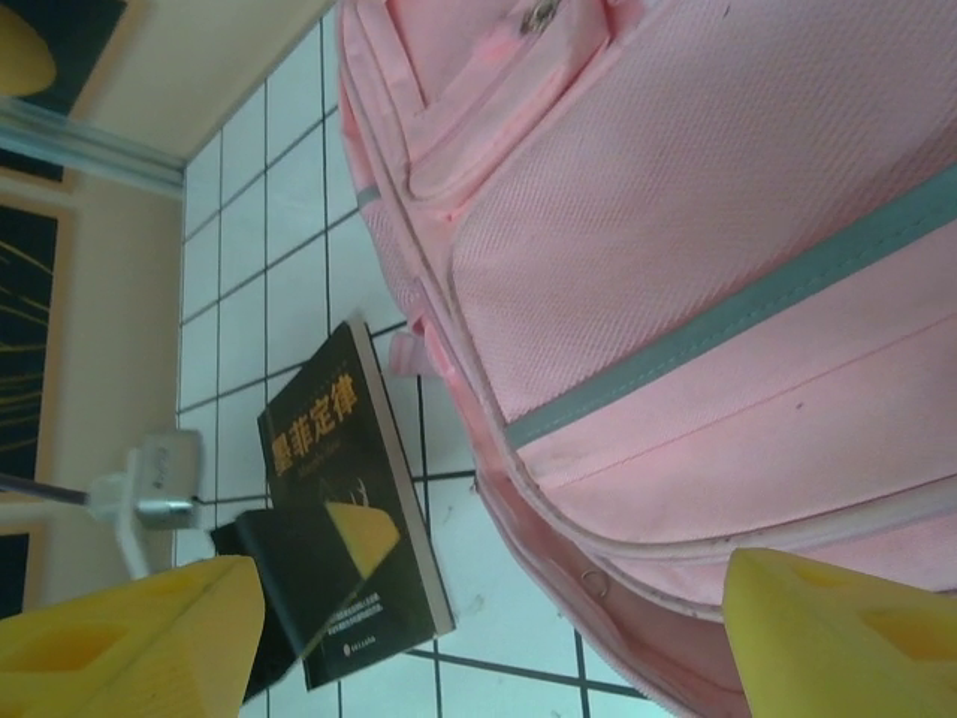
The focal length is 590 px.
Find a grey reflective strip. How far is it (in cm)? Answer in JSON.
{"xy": [918, 213], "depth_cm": 12.3}
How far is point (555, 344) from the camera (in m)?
0.198
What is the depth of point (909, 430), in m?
0.123
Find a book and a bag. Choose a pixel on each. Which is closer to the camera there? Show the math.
Book: pixel (337, 467), depth ≈ 40.2 cm
Bag: pixel (663, 223), depth ≈ 17.5 cm
Compare the depths: 17.5 < 40.2
Closer to the camera: bag
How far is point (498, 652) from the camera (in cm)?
30.2
